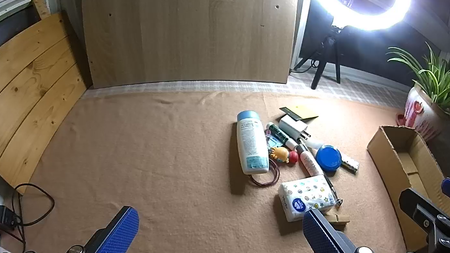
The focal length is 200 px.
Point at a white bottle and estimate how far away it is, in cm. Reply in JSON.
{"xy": [253, 150], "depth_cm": 29.7}
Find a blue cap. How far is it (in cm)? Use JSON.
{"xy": [247, 114], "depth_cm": 36.4}
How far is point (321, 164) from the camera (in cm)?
31.4
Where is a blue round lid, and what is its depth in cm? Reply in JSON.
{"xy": [328, 157], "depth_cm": 31.5}
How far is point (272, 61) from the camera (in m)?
0.467
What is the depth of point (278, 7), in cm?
37.8
